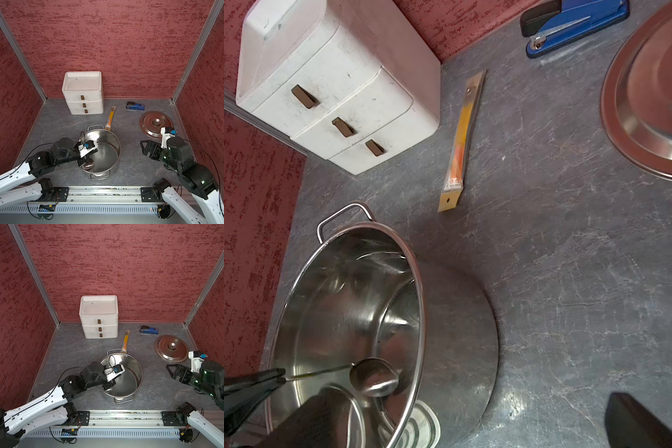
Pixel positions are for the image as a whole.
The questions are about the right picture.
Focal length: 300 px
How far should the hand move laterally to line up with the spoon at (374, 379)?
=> Approximately 13.4 centimetres to the left.
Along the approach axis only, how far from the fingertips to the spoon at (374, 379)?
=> 24.2 centimetres or so.
